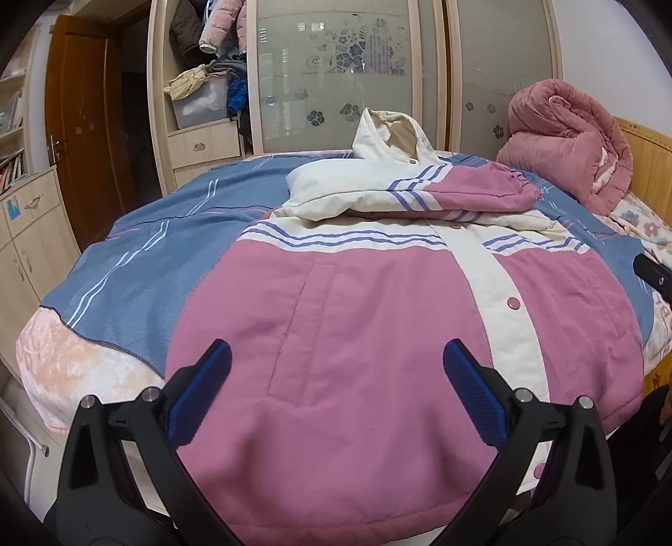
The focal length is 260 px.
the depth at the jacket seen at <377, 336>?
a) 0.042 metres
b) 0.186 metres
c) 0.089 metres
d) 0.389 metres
b
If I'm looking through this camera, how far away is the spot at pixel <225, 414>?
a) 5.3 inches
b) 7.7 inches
a
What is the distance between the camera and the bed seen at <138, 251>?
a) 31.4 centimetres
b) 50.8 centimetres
a
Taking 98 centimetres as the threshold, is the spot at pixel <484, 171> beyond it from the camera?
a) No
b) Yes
a
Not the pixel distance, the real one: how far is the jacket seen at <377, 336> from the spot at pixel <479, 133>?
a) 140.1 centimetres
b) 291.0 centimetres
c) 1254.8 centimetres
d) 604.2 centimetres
a
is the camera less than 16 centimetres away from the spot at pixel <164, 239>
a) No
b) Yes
a
